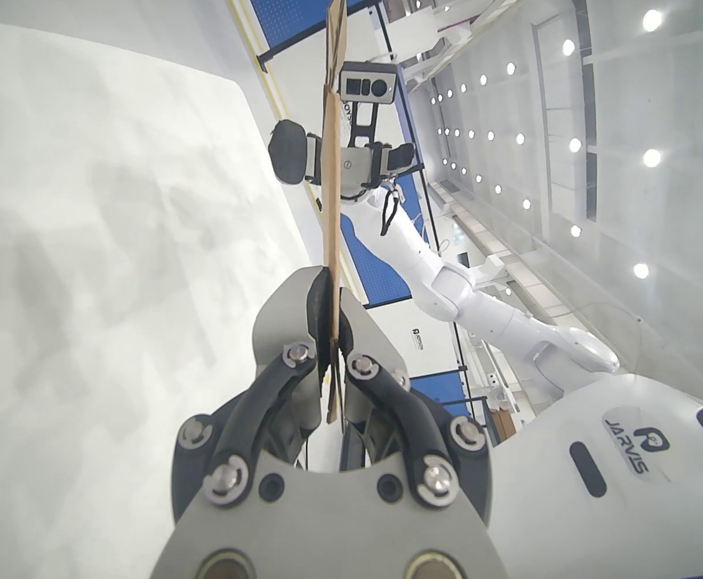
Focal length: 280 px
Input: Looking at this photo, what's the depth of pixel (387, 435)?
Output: around 8 cm
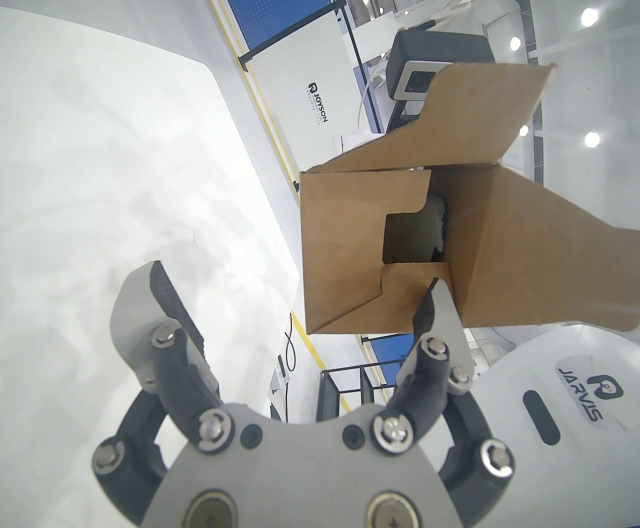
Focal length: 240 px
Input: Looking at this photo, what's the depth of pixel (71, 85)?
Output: around 23 cm
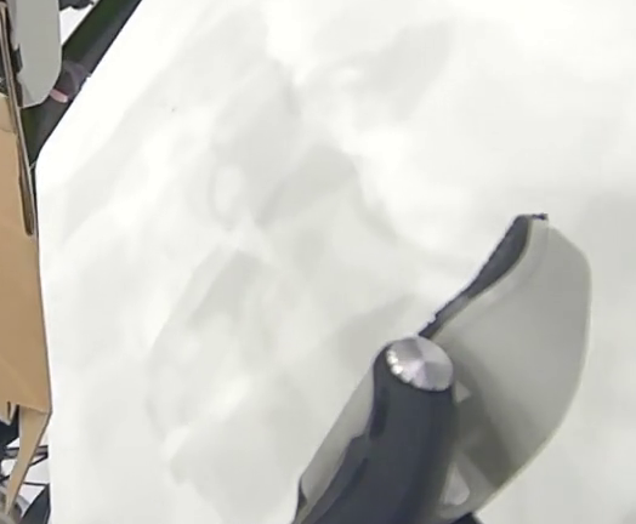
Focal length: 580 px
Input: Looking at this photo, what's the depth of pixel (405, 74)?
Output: around 35 cm
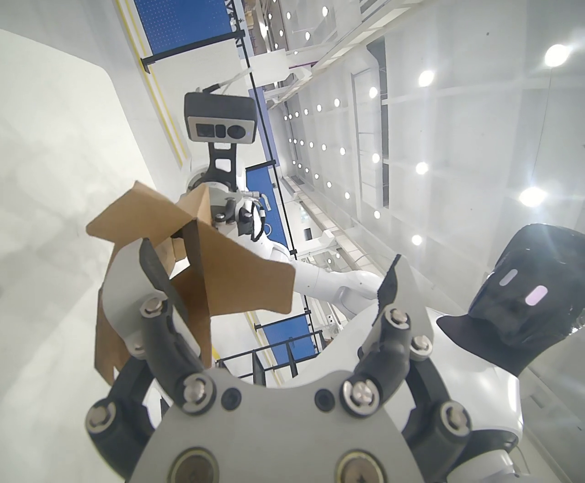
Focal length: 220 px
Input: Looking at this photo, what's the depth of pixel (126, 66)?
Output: around 188 cm
